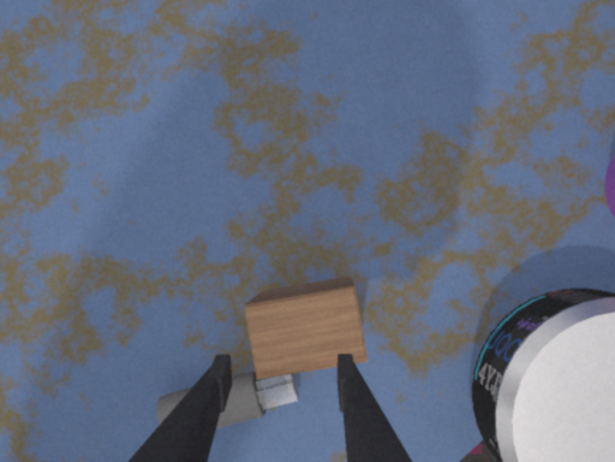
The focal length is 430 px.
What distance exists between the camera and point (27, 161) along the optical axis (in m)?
0.194

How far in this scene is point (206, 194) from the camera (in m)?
0.189

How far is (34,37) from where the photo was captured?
0.638 ft

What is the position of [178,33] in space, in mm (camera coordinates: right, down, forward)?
(-56, -86, 190)

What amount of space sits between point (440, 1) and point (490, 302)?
0.419 ft

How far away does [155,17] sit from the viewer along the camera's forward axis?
0.627ft

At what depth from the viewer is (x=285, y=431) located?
0.185 m

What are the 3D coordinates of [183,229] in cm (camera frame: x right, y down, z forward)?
(-5.4, -0.1, 18.9)

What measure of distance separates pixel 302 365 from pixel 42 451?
135 millimetres

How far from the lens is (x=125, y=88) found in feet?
0.628

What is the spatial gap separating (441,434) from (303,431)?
0.058 metres

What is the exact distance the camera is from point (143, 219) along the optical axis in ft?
0.624

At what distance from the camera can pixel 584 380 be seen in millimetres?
144

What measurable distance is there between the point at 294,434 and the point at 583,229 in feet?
0.484
